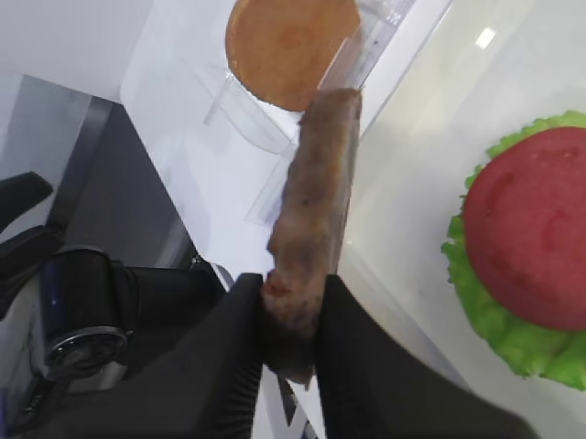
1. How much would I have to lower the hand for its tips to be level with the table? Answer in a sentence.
The drop is 5.9 in.
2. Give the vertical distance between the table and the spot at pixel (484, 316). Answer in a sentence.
It's 1.0 in up.
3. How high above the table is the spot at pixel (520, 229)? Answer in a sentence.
It's 1.2 in up.
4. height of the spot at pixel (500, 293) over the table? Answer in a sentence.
It's 1.2 in up.
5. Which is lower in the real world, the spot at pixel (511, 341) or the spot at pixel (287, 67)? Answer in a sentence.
It's the spot at pixel (511, 341).
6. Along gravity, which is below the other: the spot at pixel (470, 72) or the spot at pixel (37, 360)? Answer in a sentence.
It's the spot at pixel (470, 72).
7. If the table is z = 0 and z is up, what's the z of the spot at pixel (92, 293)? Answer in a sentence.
It's 4.2 in up.
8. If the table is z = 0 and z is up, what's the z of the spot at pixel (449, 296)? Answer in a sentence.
Its height is 0.0 in.
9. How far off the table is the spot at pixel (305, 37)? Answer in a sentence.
It's 2.0 in up.
